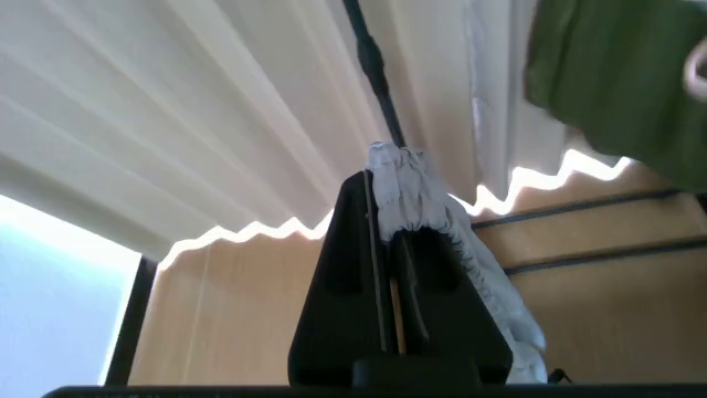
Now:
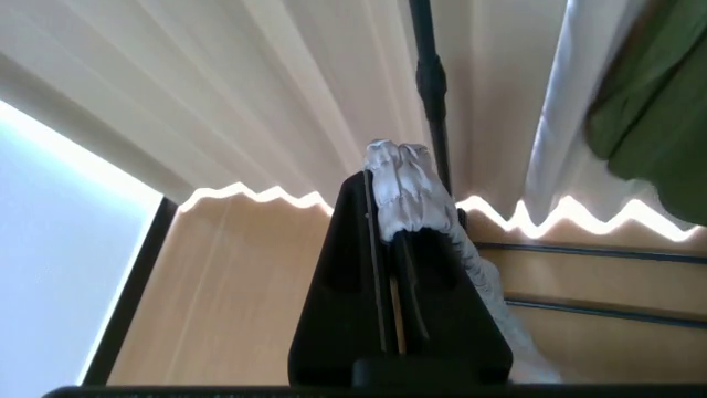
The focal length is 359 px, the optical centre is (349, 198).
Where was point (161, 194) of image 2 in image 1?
[140, 253]
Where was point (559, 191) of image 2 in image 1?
[511, 163]
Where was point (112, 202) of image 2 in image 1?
[90, 271]
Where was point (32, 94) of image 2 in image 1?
[0, 173]
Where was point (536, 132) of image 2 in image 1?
[473, 114]
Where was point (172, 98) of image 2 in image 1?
[143, 150]
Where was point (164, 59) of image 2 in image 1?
[133, 111]
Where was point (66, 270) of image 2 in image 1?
[51, 349]
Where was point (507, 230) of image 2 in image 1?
[476, 214]
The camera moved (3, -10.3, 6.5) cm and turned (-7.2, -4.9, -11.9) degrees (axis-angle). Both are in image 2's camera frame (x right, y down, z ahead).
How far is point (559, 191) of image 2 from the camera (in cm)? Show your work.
Same point in image 1: (511, 163)
Lens distortion: small
Corrected for the turn = (511, 163) rotated by (7.2, 4.9, 11.9) degrees = (561, 154)
Disparity in y = 154 - 191 = -37 px
Pixels from centre = 154 - 198 = -44 px
Depth = (focal length * move down - pixels from centre * move ahead) / disparity = (359 * (-10.3) - (-44) * 6.5) / (-37) = (-3697.7 - (-286)) / (-37) = -3411.7 / (-37) = 92.2 cm
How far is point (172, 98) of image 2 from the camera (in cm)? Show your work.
Same point in image 1: (143, 150)
Lens distortion: small
Corrected for the turn = (143, 150) rotated by (7.2, 4.9, 11.9) degrees = (195, 68)
Disparity in y = 68 - 98 = -30 px
Pixels from centre = 68 - 198 = -130 px
Depth = (focal length * move down - pixels from centre * move ahead) / disparity = (359 * (-10.3) - (-130) * 6.5) / (-30) = (-3697.7 - (-845)) / (-30) = -2852.7 / (-30) = 95.1 cm
